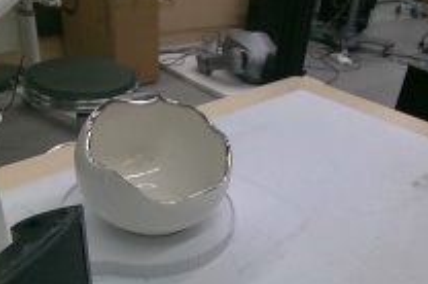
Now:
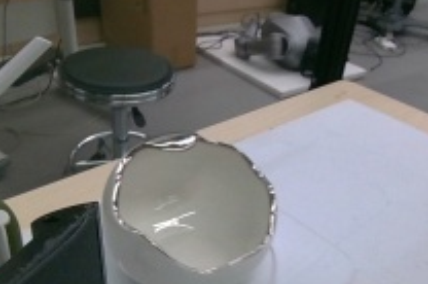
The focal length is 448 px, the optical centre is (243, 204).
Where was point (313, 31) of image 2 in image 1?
[272, 47]
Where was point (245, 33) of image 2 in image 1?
[207, 50]
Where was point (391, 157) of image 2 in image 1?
[339, 134]
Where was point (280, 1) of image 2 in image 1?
[240, 20]
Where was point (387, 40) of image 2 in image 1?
[343, 55]
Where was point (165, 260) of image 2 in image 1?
[134, 191]
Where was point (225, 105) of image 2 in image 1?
hidden
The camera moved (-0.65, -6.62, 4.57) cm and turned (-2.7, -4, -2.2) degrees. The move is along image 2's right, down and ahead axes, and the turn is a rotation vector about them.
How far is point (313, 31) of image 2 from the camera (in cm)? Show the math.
Same point in image 1: (272, 47)
Lens distortion: small
Corrected for the turn = (272, 47) rotated by (2.7, 4, 2.2) degrees = (311, 23)
Shift in y = 23 − 31 = -8 px, too small to triangulate
Depth by eye ≈ 254.6 cm
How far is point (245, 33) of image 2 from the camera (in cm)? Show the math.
Same point in image 1: (207, 50)
Lens distortion: small
Corrected for the turn = (207, 50) rotated by (2.7, 4, 2.2) degrees = (244, 26)
Shift in y = 26 − 33 = -7 px, too small to triangulate
Depth by eye ≈ 271.0 cm
